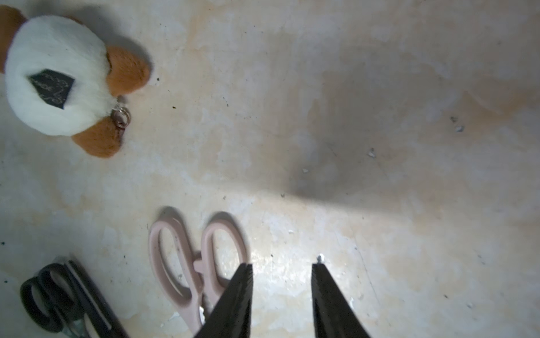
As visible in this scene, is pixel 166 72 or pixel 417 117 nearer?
pixel 417 117

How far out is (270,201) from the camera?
14.1 centimetres

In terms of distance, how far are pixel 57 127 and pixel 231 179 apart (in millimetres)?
112

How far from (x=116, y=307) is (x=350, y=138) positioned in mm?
232

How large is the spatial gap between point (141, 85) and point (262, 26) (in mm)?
95

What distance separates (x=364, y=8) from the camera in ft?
0.38

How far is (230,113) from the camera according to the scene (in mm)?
138

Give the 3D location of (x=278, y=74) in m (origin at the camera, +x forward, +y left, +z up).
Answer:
(0.129, -0.006, 0.060)

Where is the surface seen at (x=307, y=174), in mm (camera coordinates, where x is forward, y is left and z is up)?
(134, -27, -3)

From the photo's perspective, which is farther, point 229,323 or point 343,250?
point 343,250

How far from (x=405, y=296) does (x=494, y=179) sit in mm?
92

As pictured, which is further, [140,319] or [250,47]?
[140,319]

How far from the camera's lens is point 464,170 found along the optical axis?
0.387 ft

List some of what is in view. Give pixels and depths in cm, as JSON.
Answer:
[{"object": "brown-and-white plush dog", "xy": [55, 77], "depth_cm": 11.6}]

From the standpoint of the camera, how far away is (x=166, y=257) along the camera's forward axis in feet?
0.52

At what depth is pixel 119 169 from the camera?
0.16m

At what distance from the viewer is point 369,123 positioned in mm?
124

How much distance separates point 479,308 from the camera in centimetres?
12.6
